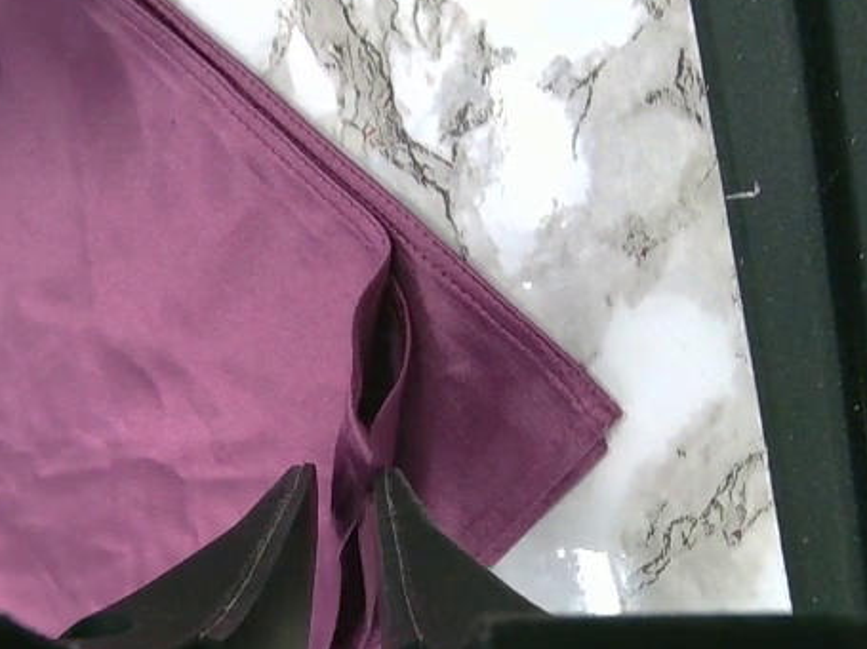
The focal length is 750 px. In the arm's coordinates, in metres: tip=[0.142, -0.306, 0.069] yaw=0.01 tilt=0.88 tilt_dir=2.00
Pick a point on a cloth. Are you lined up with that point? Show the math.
Cloth: pixel (134, 297)
Spot straight below the gripper: (434, 446)
Error right in the picture: about -0.101 m
Error up in the picture: about 0.040 m
Picture right, in the arm's axes = (cos(yaw), sin(yaw)) = (cos(0.01), sin(0.01)) = (1.000, 0.010)
Picture up, in the arm's axes = (-sin(yaw), cos(yaw)) = (-0.010, 1.000)
Move = error right * picture right + error up * picture up = -0.101 * (1.000, 0.010) + 0.040 * (-0.010, 1.000) = (-0.101, 0.039) m
Goal = tip + move = (0.142, -0.306) + (-0.101, 0.039) = (0.041, -0.267) m
Distance to move = sqrt((-0.101)^2 + 0.039^2) = 0.108 m
Lined up (within 0.02 m)? 0.108 >= 0.02, so no
